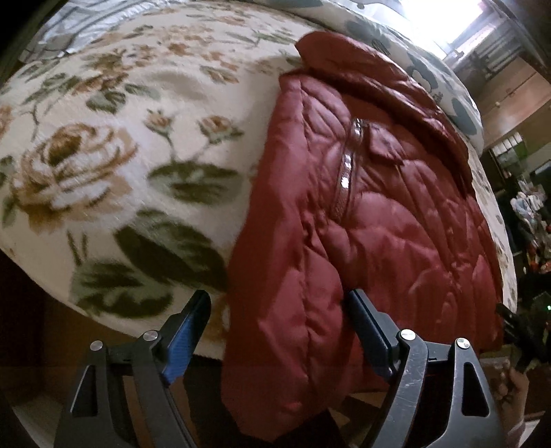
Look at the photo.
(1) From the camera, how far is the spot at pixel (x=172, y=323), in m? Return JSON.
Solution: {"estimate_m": 0.08}
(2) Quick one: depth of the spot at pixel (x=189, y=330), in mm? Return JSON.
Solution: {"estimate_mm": 81}
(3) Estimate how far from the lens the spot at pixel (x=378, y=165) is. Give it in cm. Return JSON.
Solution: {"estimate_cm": 17}
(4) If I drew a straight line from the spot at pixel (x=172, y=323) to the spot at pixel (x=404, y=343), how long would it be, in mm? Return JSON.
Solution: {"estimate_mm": 94}
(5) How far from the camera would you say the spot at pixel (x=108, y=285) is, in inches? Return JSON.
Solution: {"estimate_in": 4}
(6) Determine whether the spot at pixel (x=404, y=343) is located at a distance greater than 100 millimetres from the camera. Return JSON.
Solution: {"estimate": false}
